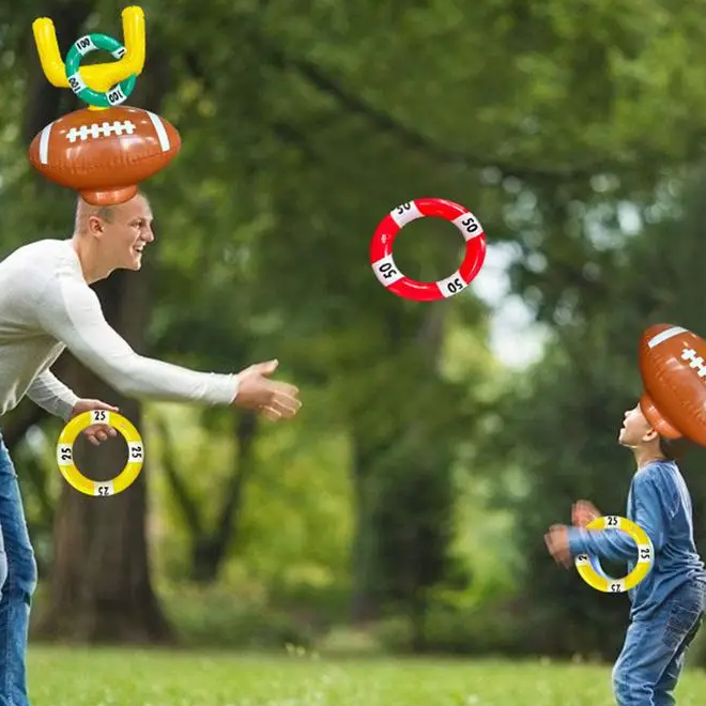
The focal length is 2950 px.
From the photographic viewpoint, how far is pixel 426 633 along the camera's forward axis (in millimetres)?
42813

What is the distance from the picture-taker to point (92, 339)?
33.2 ft

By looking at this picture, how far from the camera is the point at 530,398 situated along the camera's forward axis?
38.9 metres

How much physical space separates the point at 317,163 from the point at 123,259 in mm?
24654

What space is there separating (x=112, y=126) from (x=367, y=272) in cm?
2762

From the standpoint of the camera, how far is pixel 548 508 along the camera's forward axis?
37530mm

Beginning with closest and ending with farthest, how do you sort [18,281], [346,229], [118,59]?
[18,281], [118,59], [346,229]

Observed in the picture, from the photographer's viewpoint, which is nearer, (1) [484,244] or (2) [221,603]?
(1) [484,244]

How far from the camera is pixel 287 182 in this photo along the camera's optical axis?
3608cm

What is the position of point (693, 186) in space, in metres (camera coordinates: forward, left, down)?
(38.08, -4.39, -2.14)

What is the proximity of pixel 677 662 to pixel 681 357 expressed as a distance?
1194 millimetres

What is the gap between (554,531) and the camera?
10.7m

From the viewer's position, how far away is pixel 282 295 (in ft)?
134

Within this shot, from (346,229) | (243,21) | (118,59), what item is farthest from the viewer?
(346,229)

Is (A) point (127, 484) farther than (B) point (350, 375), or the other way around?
(B) point (350, 375)

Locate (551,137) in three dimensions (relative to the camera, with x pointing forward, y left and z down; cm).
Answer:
(3829, -257, -279)

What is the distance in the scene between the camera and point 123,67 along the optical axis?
11.6 m

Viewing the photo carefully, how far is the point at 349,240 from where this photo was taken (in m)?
37.1

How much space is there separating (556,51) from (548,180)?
4.59 m

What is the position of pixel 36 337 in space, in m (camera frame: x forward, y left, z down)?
(10.91, 1.17, -0.06)

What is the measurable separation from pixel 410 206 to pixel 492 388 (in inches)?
1761

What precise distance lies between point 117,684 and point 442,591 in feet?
76.5

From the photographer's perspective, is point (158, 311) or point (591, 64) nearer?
point (591, 64)
